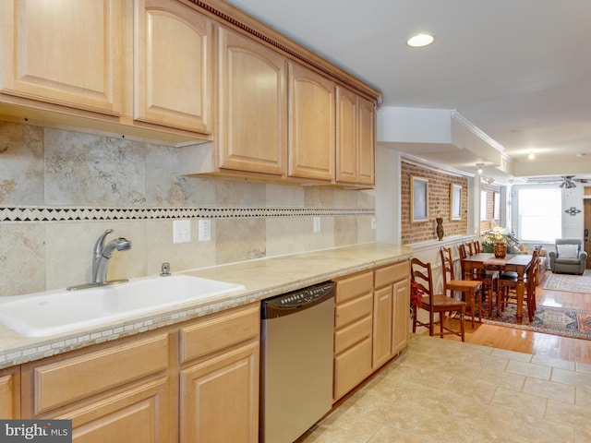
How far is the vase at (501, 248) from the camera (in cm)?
603.1
